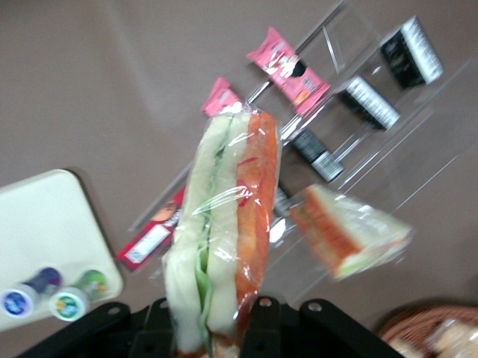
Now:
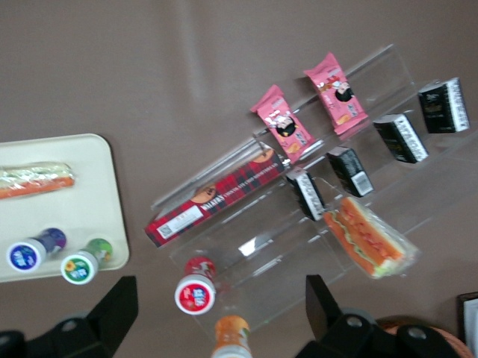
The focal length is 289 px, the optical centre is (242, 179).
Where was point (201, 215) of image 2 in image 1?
[167, 232]
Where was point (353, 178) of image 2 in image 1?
[316, 162]
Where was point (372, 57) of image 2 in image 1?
[327, 19]
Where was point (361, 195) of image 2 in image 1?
[331, 179]
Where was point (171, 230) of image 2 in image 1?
[141, 254]
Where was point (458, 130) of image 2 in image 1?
[429, 79]
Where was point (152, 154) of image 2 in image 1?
[120, 176]
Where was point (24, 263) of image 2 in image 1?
[18, 309]
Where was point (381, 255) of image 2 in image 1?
[344, 251]
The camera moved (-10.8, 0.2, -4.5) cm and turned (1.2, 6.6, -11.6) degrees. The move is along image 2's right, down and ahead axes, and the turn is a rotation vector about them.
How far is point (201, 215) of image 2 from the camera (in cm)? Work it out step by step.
Same point in image 1: (167, 232)
Lens distortion: small
Without the rotation = (167, 232) rotated by (-1.2, -6.6, 11.6) degrees = (120, 220)
Disparity in x = 120 - 201 = -81 px
Pixels from centre = 120 - 242 = -122 px
Depth = (focal length * move right - pixels from centre * move ahead) / disparity = (289 * (-10.8) - (-122) * (-4.5)) / (-81) = (-3121.2 - 549) / (-81) = -3670.2 / (-81) = 45.3 cm
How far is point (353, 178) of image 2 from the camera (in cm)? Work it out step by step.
Same point in image 1: (316, 162)
Lens distortion: small
Without the rotation = (316, 162) rotated by (-1.2, -6.6, 11.6) degrees = (283, 180)
Disparity in x = 283 - 353 = -70 px
Pixels from centre = 283 - 242 = 41 px
Depth = (focal length * move right - pixels from centre * move ahead) / disparity = (289 * (-10.8) - 41 * (-4.5)) / (-70) = (-3121.2 - (-184.5)) / (-70) = -2936.7 / (-70) = 42.0 cm
